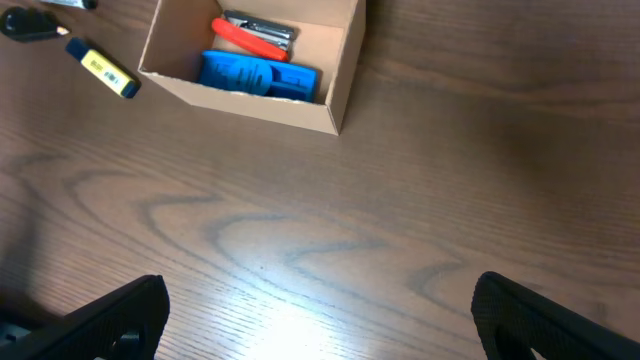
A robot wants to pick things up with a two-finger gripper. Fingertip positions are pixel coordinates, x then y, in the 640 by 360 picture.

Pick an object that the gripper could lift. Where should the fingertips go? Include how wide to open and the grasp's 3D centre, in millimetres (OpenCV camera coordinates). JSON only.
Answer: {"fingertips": [[95, 83], [116, 55]], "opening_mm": 47, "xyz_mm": [-279, -145, 426]}

